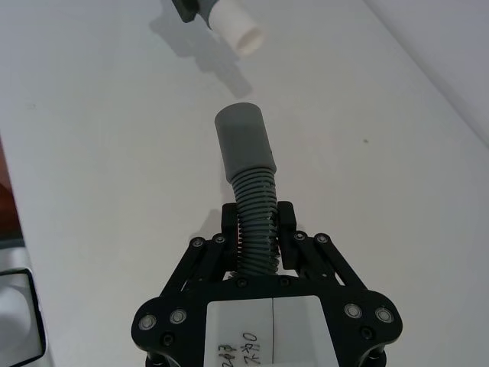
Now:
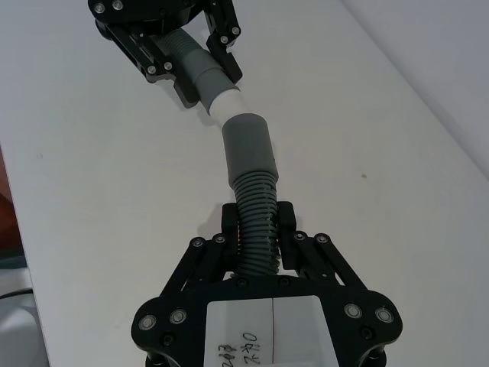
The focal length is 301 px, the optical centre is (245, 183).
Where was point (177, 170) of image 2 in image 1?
[185, 133]
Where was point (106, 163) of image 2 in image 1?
[114, 125]
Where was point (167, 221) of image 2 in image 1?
[174, 181]
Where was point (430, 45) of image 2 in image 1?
[434, 24]
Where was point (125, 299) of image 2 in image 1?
[132, 253]
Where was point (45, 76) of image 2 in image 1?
[54, 43]
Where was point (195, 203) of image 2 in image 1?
[203, 165]
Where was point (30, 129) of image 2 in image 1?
[39, 92]
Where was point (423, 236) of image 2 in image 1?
[429, 203]
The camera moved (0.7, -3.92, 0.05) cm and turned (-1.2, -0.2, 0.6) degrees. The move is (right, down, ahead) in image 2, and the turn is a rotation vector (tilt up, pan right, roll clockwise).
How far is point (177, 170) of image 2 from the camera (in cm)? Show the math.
In image 1: (185, 133)
Lens distortion: small
Without the rotation = (185, 133) rotated by (1.2, 0.2, -0.6) degrees = (185, 127)
Disparity in y = 127 − 170 = -43 px
Pixels from centre = 127 − 183 = -56 px
Depth = (focal length × move down − pixels from centre × move ahead) / disparity = (301 × (-3.92) − (-56) × 0.05) / (-43) = (-1179.92 − (-2.8)) / (-43) = -1177.12 / (-43) = 27.4 cm
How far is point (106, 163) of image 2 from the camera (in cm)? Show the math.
In image 1: (114, 125)
Lens distortion: small
Without the rotation = (114, 125) rotated by (1.2, 0.2, -0.6) degrees = (114, 120)
Disparity in y = 120 − 163 = -43 px
Pixels from centre = 120 − 183 = -63 px
Depth = (focal length × move down − pixels from centre × move ahead) / disparity = (301 × (-3.92) − (-63) × 0.05) / (-43) = (-1179.92 − (-3.15)) / (-43) = -1176.77 / (-43) = 27.4 cm
